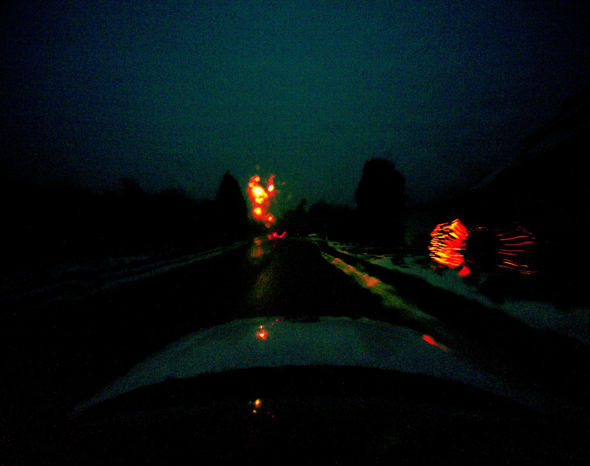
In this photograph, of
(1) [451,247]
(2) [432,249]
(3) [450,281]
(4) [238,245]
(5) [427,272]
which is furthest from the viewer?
(4) [238,245]

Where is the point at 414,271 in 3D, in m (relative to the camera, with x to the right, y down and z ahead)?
(4.13, 1.40, 7.91)

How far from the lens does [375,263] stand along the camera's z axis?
1047 cm

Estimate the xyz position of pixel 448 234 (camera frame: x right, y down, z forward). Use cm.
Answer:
(644, 9, 949)

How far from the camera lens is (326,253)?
47.8 ft

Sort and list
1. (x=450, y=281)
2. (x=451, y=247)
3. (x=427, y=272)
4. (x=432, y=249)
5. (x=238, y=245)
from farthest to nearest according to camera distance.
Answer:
(x=238, y=245), (x=432, y=249), (x=451, y=247), (x=427, y=272), (x=450, y=281)

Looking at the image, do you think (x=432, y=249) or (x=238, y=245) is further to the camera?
(x=238, y=245)

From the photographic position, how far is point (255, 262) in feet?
38.3

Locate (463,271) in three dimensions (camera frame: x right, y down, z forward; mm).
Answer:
(4962, 1191, 6678)

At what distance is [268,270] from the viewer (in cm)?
925

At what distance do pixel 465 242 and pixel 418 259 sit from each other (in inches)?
68.7

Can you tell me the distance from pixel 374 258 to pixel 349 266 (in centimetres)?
343

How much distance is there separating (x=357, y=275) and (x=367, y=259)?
4.81 meters

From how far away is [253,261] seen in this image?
12.0 metres

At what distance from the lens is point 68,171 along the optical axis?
839 cm

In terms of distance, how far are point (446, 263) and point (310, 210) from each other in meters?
51.1

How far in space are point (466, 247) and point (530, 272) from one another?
1.92 meters

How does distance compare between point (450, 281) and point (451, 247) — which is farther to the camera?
point (451, 247)

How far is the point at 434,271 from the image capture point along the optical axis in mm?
7506

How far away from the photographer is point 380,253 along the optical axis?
13.4 m

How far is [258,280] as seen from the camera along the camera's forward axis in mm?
7177

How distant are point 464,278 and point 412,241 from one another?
425 inches

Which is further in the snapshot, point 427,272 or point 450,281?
point 427,272
